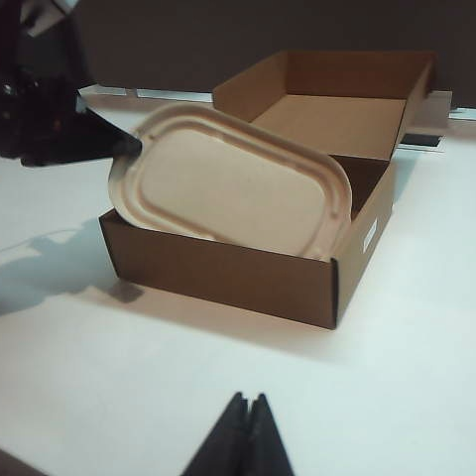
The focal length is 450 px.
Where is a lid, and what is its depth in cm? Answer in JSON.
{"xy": [211, 178], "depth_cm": 38.3}
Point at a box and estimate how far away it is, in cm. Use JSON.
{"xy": [345, 104], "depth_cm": 60.3}
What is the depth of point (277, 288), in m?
0.33
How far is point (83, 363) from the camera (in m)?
0.32
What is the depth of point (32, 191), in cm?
57.0
